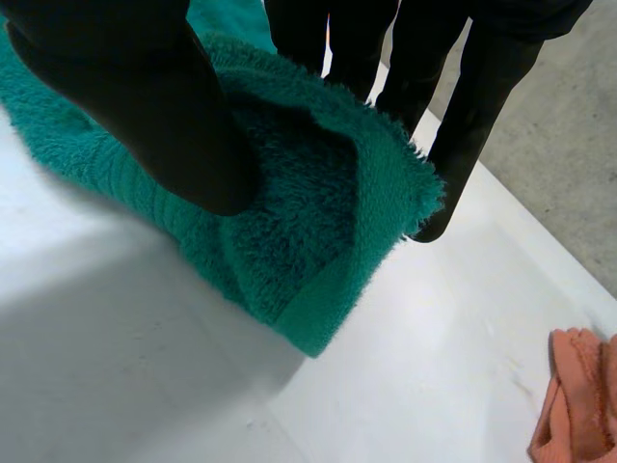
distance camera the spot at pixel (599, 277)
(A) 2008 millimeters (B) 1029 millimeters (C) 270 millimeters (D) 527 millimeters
D

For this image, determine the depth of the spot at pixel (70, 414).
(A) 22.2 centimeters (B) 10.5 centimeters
B

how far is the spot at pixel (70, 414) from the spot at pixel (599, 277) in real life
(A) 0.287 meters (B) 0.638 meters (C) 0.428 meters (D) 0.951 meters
B

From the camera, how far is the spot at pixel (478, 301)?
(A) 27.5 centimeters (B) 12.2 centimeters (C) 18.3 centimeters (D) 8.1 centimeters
A

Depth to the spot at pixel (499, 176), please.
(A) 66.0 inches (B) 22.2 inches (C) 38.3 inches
B

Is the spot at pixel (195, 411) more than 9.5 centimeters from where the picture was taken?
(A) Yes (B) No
A

